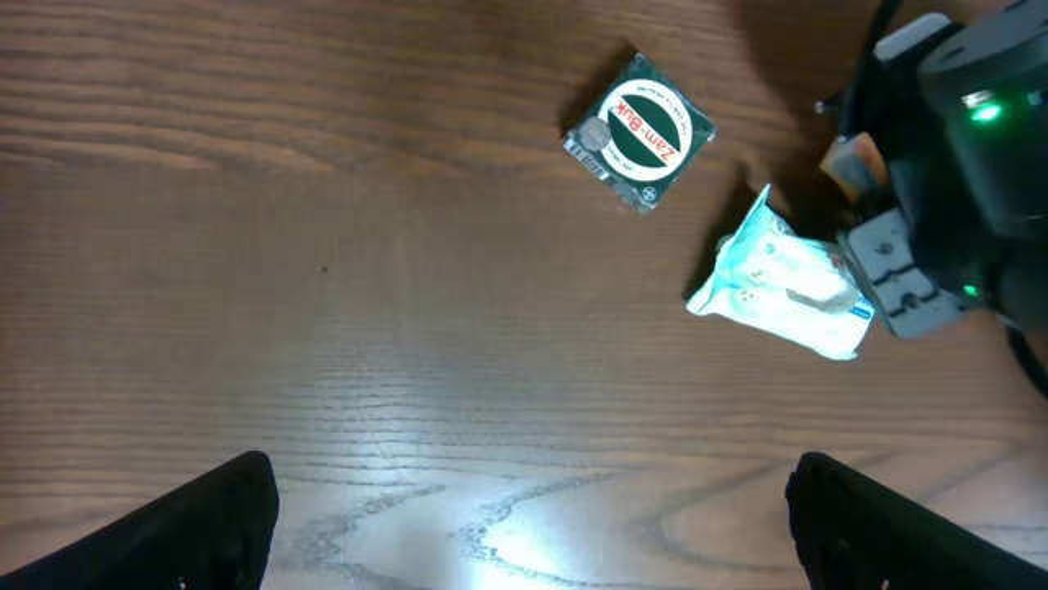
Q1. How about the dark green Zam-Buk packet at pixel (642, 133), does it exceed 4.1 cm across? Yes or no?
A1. yes

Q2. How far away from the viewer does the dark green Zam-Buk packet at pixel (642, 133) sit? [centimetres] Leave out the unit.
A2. 29.7

